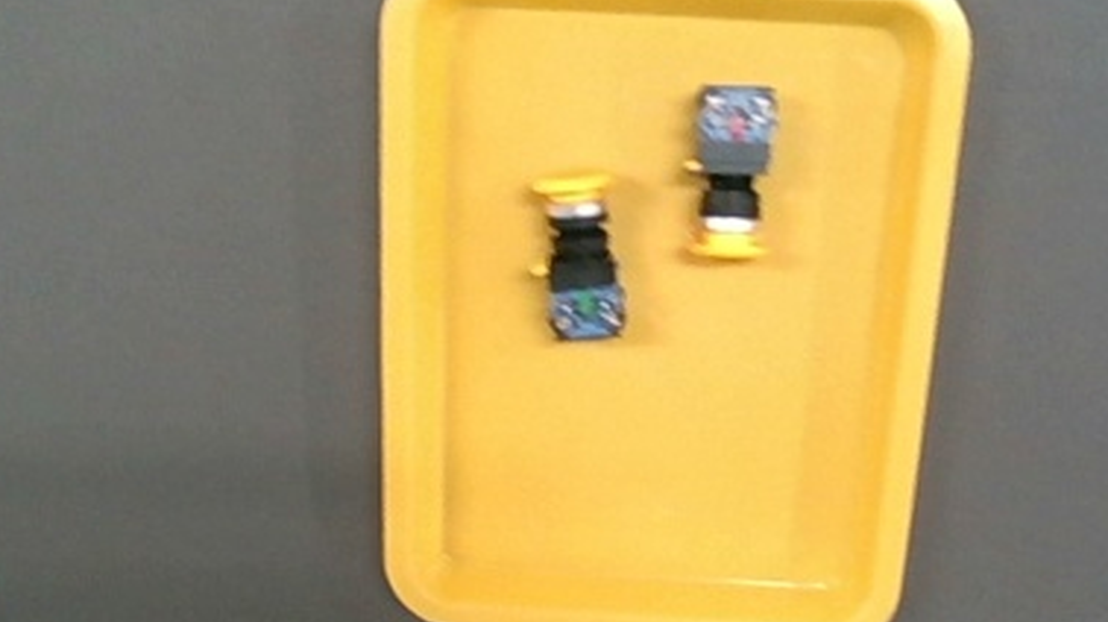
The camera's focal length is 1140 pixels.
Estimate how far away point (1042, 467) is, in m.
0.582
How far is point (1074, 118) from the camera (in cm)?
53.4
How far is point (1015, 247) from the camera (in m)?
0.552
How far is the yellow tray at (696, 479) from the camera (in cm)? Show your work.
Physical span ≈ 26.6 cm
Edges: (381, 286), (937, 313)
Span in pixels = sqrt((937 - 381)^2 + (313 - 286)^2) = 557 px
Distance = focal length * physical span / span in pixels = 1140 * 26.6 / 557 = 54.4 cm
